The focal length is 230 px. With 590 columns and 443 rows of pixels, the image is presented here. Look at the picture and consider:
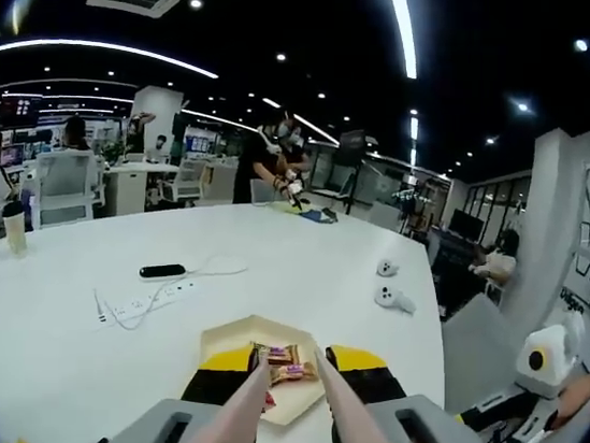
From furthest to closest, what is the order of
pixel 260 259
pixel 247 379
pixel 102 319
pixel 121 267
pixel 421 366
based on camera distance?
pixel 260 259, pixel 121 267, pixel 421 366, pixel 102 319, pixel 247 379

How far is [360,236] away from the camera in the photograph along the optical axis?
133.9 centimetres

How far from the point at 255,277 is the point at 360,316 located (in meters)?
0.292

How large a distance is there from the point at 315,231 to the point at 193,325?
885 millimetres

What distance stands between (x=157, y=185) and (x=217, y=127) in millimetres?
2960

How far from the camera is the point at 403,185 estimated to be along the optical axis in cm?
513.9

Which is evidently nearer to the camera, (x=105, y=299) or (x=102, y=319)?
(x=102, y=319)

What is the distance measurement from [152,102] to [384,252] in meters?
5.625

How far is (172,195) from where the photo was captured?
2.606 meters

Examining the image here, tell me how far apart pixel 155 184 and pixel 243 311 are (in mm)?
2939

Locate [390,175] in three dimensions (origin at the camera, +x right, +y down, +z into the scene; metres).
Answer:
(2.361, -1.163, 5.218)

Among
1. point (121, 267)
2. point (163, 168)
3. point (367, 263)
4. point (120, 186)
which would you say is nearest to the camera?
point (121, 267)

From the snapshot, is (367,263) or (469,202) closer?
(367,263)

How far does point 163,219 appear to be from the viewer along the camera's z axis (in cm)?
83.1

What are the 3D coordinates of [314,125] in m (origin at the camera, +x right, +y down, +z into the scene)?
(0.490, -2.409, 5.321)

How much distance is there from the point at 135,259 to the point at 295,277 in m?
0.455

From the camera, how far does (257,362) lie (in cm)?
8.6

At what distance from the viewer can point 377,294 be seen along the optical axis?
1.999ft

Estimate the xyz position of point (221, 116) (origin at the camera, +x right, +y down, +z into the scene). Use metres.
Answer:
(-1.769, -2.626, 5.007)

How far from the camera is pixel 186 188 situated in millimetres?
2753

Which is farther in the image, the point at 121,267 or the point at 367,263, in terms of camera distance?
the point at 367,263

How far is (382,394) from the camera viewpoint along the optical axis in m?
0.054

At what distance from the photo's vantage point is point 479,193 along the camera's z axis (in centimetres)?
443.7
